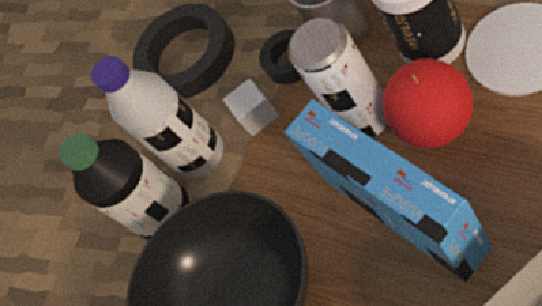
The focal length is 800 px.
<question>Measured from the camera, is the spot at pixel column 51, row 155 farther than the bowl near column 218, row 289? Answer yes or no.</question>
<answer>yes</answer>
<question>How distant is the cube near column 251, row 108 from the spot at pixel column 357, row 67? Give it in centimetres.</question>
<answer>The distance is about 14.8 centimetres.</answer>
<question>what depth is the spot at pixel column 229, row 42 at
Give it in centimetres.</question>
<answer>That's 86.8 centimetres.</answer>
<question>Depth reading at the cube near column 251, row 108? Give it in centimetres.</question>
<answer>Roughly 78.3 centimetres.</answer>
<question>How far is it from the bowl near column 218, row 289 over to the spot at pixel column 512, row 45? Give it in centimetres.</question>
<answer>35.3 centimetres or so.</answer>
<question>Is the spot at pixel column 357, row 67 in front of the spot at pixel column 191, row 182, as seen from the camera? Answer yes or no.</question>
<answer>yes</answer>
